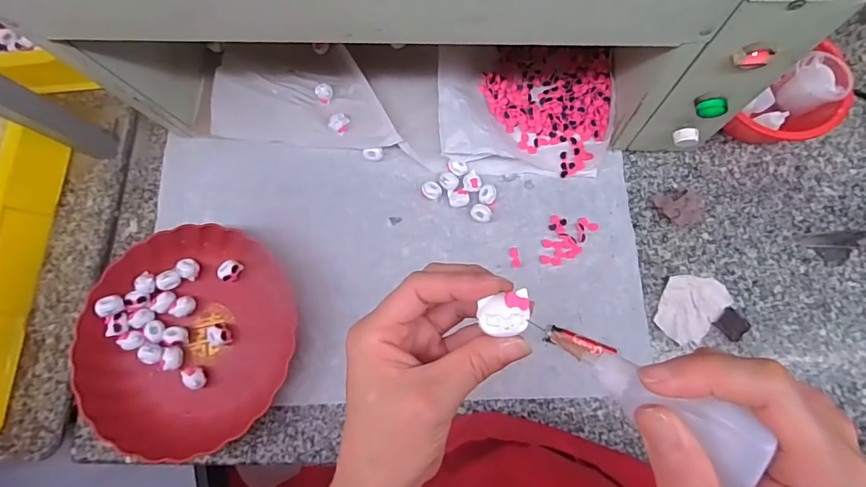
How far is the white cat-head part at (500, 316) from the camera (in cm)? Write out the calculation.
Edges: (475, 313), (531, 313)
Actual span ~ 2.7 cm
Span in the image = 531 - 475 = 56 px
Focal length ~ 470 px
Distance = focal length * actual span / span in the image = 470 * 2.7 / 56 = 22.7 cm
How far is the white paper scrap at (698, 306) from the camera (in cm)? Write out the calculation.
Edges: (714, 278), (666, 335)
Actual span ~ 8.7 cm
Span in the image = sqrt((714 - 666)**2 + (335 - 278)**2) = 75 px
Distance = focal length * actual span / span in the image = 470 * 8.7 / 75 = 54.5 cm
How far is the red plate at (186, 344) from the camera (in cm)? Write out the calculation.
Edges: (183, 225), (181, 464)
Actual span ~ 27.5 cm
Span in the image = sqrt((183 - 181)**2 + (464 - 225)**2) = 239 px
Distance = focal length * actual span / span in the image = 470 * 27.5 / 239 = 54.1 cm
